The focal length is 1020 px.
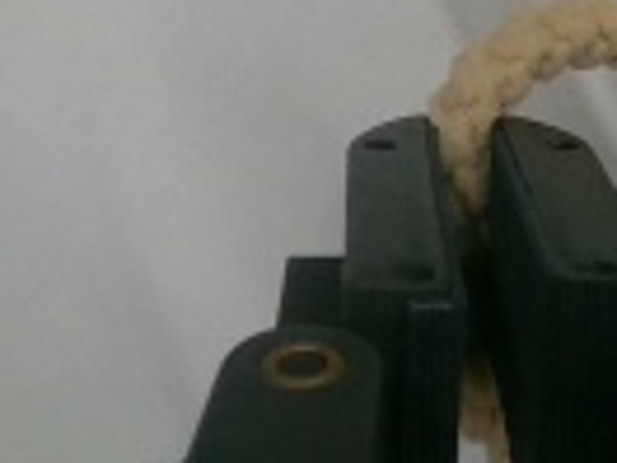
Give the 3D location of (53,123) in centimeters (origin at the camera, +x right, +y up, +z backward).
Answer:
(-4.6, 2.0, -18.8)

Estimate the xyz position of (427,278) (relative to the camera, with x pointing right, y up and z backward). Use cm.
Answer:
(0.9, -0.3, -7.6)

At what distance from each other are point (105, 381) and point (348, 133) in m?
0.061

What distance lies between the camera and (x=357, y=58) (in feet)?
0.635

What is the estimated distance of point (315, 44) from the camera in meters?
0.194

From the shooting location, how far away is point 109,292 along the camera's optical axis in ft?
0.593

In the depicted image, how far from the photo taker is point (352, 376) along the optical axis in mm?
69

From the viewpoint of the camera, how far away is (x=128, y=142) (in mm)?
187

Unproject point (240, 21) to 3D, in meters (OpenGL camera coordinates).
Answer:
(-0.013, 0.041, -0.194)

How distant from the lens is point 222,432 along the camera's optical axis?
0.211 ft

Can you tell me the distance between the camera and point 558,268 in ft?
0.245

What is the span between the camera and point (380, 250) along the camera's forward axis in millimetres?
80

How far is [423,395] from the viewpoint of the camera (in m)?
0.075
